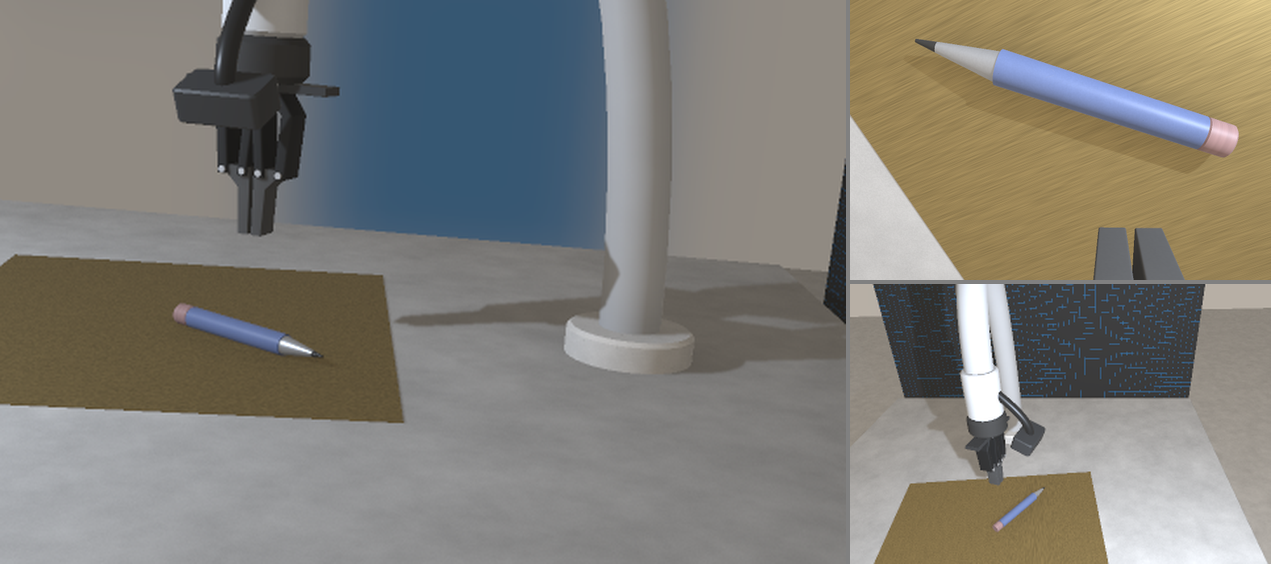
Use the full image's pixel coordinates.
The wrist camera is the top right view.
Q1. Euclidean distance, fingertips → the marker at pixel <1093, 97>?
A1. about 6.6 centimetres

